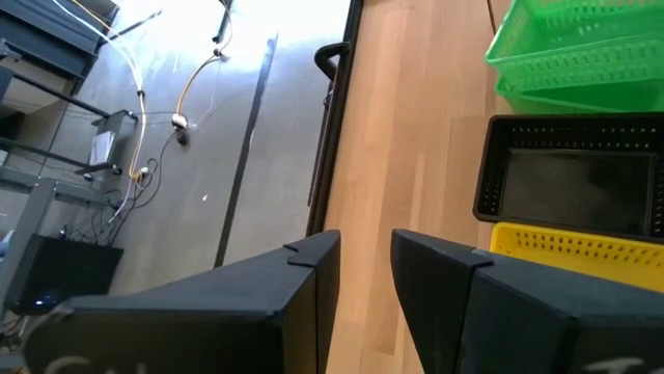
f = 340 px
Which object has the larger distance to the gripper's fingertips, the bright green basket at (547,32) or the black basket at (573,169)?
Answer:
bright green basket
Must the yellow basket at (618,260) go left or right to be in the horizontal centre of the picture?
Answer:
left
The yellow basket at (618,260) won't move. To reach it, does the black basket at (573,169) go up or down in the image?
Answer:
down
